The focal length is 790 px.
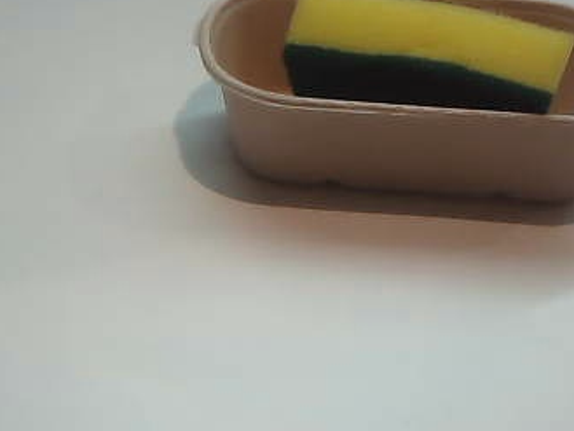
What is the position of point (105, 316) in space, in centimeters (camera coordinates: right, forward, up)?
(-6.3, 27.1, -3.5)

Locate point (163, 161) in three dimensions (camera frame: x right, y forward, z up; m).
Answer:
(-0.055, 0.349, 0.024)

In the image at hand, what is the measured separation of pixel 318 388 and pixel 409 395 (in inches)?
1.15

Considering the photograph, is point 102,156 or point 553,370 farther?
point 102,156

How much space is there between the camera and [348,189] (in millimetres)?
345

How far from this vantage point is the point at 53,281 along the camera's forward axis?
28.2 centimetres

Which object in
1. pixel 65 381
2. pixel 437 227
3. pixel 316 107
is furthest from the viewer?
pixel 437 227

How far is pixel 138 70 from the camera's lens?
16.25 inches

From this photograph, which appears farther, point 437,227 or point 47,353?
point 437,227

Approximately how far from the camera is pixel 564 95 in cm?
38.5

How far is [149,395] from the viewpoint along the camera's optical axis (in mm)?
245

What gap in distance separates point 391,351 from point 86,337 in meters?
0.10

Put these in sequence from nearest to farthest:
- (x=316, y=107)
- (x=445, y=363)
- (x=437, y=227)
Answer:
(x=445, y=363)
(x=316, y=107)
(x=437, y=227)

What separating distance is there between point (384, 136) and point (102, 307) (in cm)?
12.6

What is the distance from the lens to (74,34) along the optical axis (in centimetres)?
43.9

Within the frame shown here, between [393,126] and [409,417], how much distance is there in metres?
0.11

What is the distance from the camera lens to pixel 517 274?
310mm

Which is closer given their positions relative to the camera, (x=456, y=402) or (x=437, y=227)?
(x=456, y=402)

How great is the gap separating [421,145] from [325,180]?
0.04 meters

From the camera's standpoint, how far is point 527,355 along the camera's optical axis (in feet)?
0.90

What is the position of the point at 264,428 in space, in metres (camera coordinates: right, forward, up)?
(-0.007, 0.239, -0.065)

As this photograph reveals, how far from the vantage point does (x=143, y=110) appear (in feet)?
1.25

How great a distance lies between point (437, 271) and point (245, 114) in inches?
3.82
